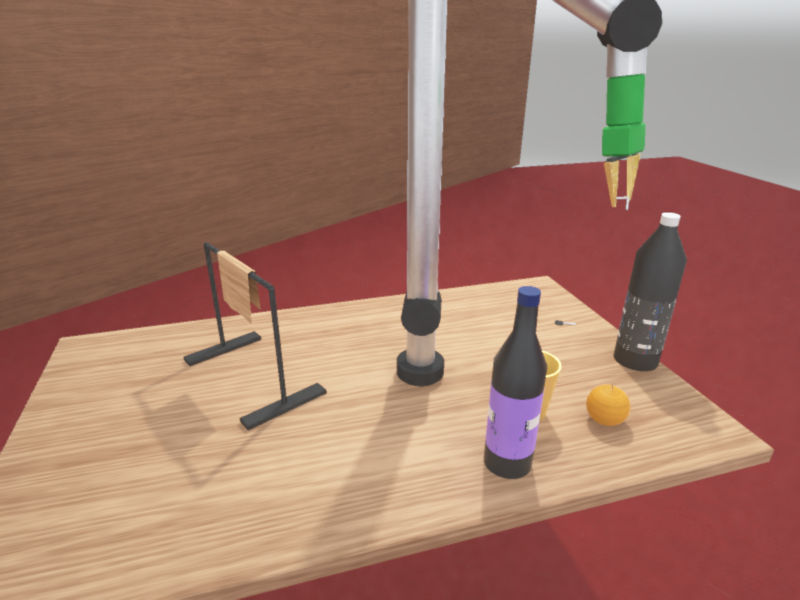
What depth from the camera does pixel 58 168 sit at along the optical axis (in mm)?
2589

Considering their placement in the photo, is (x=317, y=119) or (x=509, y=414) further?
(x=317, y=119)

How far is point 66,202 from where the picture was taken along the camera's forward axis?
8.730ft

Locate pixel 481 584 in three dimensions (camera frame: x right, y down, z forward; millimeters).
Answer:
(220, 769, 1440)

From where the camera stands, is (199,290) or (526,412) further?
(199,290)

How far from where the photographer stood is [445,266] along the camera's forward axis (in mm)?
3358

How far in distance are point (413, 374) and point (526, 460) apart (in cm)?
28.1

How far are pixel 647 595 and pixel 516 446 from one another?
981 mm

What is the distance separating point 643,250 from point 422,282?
423mm

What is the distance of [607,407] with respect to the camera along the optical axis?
0.888m

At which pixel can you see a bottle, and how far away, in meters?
(516,393), 0.740 meters

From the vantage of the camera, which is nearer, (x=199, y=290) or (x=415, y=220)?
(x=415, y=220)

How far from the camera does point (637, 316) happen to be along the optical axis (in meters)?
1.028

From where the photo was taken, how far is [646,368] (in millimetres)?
1066

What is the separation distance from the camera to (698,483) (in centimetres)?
176.5

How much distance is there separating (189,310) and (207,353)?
1.866m

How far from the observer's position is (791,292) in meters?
3.055

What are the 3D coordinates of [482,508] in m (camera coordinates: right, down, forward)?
(0.118, 0.298, 0.762)
